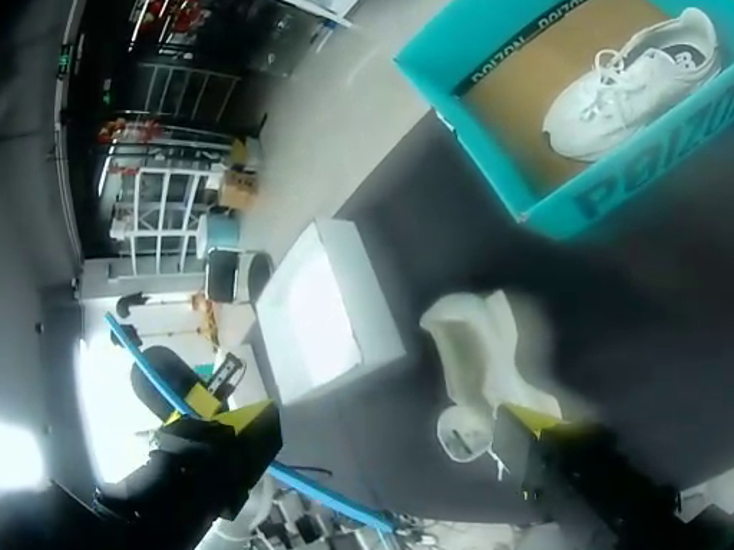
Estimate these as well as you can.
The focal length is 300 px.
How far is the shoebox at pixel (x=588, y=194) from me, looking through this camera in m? 0.207
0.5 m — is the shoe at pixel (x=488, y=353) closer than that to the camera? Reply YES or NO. YES
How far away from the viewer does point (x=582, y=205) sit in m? 0.227
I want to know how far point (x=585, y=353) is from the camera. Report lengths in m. 0.292
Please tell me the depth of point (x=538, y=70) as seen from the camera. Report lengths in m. 0.309
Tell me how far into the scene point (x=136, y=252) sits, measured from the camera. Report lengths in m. 3.882
